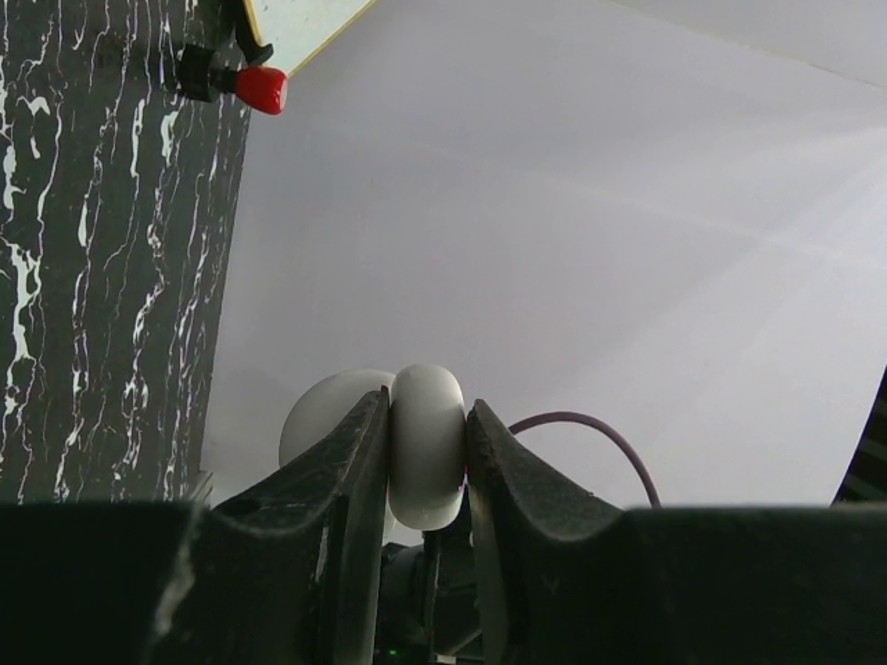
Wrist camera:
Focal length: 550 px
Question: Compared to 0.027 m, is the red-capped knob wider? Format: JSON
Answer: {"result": true}

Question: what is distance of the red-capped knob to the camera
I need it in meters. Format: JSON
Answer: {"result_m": 0.427}

